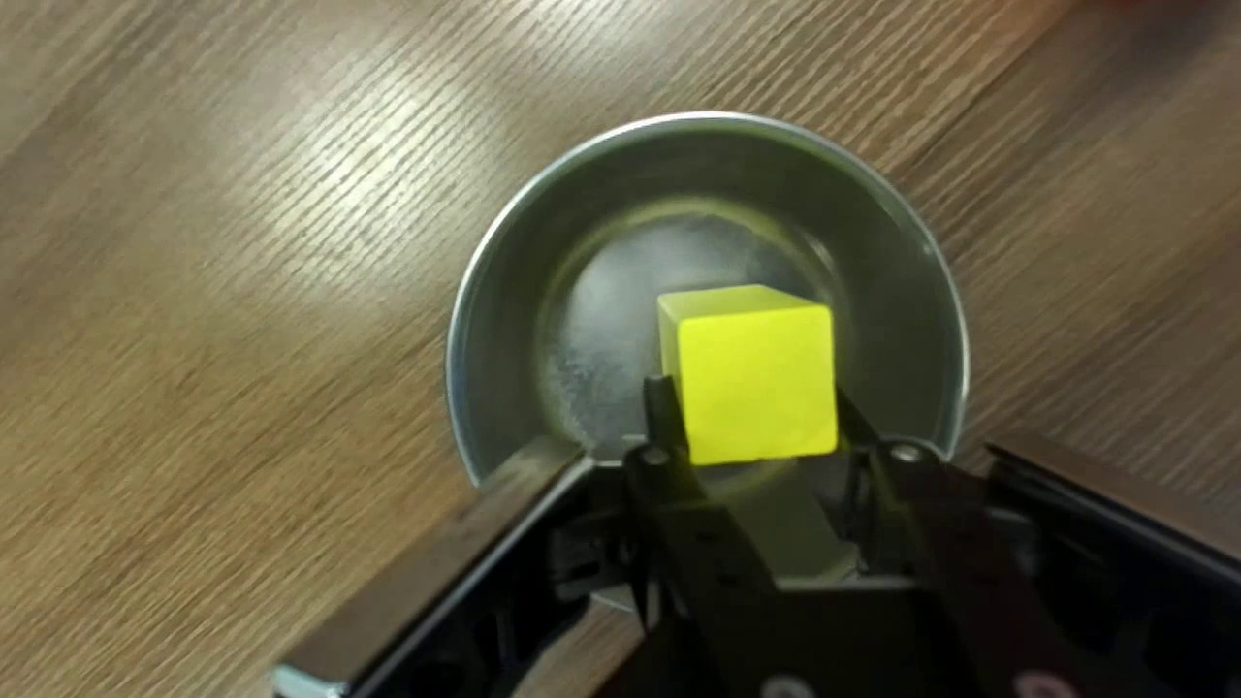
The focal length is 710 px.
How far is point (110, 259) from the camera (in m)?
0.22
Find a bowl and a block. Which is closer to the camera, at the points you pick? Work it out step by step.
Bowl: at (606, 320), depth ≈ 21.0 cm
Block: at (757, 385), depth ≈ 14.1 cm
Depths: 14.1 < 21.0
Answer: block
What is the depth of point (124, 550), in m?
0.23
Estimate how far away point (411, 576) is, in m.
0.10
